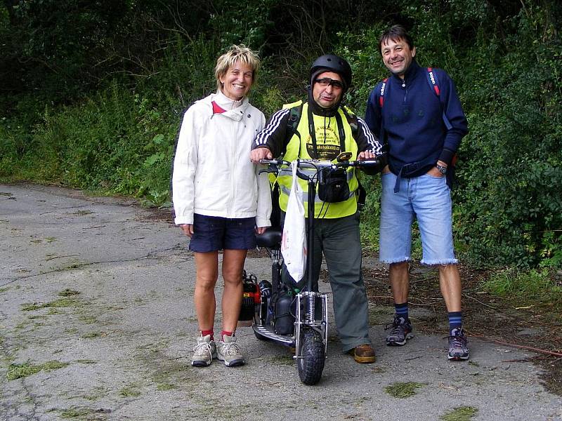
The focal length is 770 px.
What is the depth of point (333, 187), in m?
4.828
